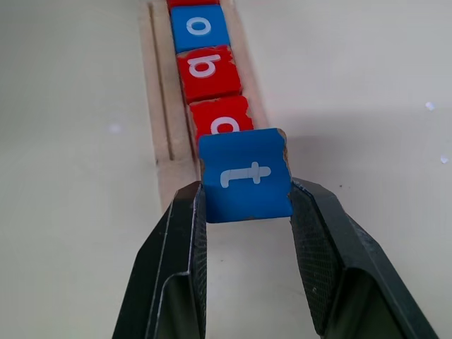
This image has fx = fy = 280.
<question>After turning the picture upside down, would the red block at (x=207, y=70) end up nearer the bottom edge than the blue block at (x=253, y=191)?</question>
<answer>yes</answer>
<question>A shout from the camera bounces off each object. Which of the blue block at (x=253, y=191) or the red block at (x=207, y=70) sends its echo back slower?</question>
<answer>the red block</answer>
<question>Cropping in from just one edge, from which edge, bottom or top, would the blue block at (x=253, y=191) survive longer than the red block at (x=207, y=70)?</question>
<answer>top</answer>
